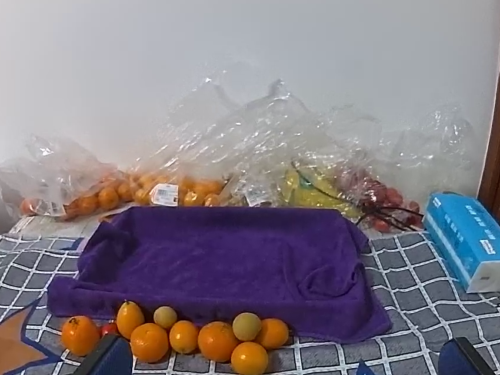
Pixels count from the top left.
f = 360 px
will need to grip the small orange at (218, 342), how wide is it
(A) 0.066 m
(B) 0.204 m
(C) 0.038 m
(D) 0.116 m
C

I'm trying to figure out if the large orange at (80, 334) or the blue tissue pack at (479, 254) is closer to the camera. Which?
(A) the large orange
(B) the blue tissue pack
A

